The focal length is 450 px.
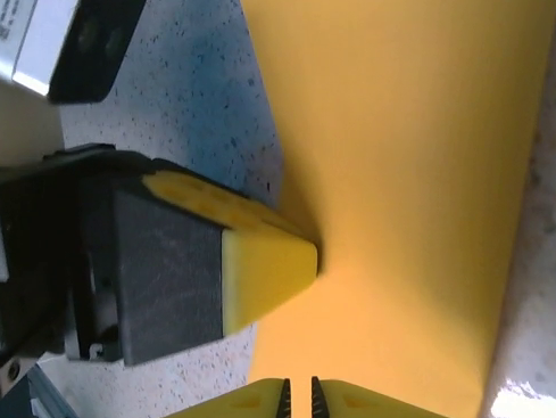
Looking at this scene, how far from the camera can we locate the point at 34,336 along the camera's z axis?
0.135 m

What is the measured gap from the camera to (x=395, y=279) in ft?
0.434

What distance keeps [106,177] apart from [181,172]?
0.114ft

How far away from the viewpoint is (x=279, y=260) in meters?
0.141

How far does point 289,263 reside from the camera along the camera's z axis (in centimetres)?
14.5

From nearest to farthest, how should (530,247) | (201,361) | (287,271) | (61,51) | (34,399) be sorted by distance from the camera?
(530,247) → (61,51) → (287,271) → (201,361) → (34,399)

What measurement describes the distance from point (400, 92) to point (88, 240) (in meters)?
0.102

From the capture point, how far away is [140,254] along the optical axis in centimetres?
13.2

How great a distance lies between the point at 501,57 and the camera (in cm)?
10.4

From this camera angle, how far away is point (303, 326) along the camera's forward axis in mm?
167

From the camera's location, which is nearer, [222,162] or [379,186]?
[379,186]

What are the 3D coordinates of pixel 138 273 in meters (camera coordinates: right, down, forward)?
(-0.042, 0.019, 0.133)

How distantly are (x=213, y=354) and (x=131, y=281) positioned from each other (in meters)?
0.105

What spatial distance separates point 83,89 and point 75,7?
0.092 ft

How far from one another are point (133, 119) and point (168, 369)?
0.500ft

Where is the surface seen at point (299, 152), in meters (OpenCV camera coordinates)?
(0.008, -0.020, 0.161)

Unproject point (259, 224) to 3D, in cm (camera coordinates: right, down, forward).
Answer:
(-0.6, 0.5, 14.6)

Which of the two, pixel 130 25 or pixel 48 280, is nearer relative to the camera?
pixel 48 280

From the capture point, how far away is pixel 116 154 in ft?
0.526

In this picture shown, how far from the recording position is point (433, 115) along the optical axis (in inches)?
4.67

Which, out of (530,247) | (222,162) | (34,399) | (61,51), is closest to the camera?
(530,247)
